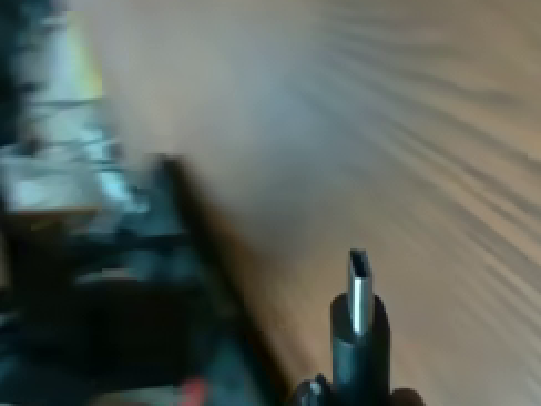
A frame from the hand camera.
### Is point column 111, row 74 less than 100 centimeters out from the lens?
yes

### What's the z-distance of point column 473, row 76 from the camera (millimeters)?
307 millimeters

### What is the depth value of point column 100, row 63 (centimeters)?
68.2 centimeters

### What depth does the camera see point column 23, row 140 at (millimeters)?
3417 millimeters

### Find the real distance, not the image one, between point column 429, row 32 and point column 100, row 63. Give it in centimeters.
42.1 centimeters

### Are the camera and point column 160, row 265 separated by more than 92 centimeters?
no

